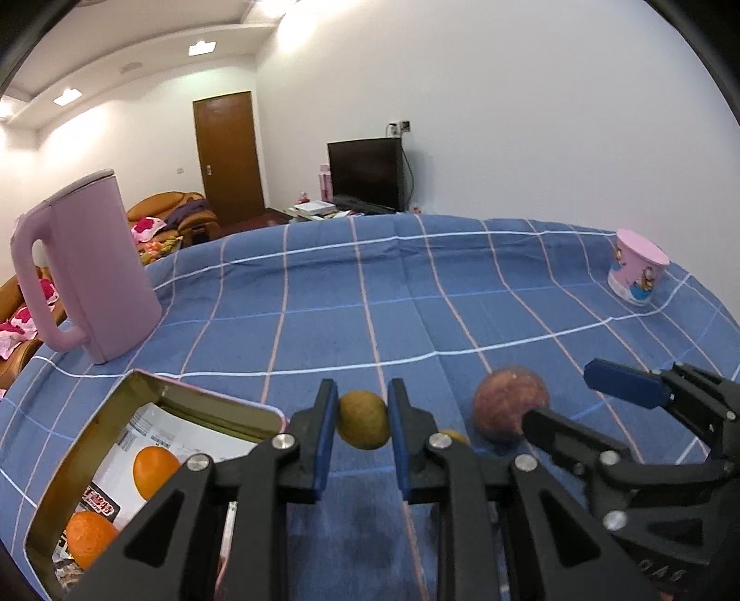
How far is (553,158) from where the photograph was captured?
0.794 m

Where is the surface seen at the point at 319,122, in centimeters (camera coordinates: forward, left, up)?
(207.3, 37.6, 172.3)

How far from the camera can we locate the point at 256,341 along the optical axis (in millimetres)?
258

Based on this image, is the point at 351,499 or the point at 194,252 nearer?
the point at 351,499

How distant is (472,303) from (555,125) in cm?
104.8

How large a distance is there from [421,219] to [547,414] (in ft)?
1.025

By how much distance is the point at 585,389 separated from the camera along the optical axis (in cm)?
17.6

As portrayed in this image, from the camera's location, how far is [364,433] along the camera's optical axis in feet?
0.368

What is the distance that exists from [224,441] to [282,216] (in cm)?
388.0

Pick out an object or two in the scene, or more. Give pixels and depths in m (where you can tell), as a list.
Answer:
- kettle (87, 273)
- cup (635, 269)
- desk (323, 296): 0.314 m
- small round yellow-green fruit (362, 419): 0.113 m
- tin (64, 469)
- big fruit (508, 408): 0.138 m

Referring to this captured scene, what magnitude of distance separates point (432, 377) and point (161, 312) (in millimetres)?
349

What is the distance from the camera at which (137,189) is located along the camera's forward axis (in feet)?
8.650

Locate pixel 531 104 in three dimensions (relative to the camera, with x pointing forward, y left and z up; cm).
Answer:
(74.7, -68.6, 85.8)

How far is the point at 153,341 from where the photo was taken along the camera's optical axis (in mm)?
267

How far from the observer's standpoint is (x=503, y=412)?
139 mm

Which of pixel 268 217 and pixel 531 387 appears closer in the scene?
pixel 531 387

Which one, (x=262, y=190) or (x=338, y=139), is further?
(x=262, y=190)

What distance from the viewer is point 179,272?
0.345m
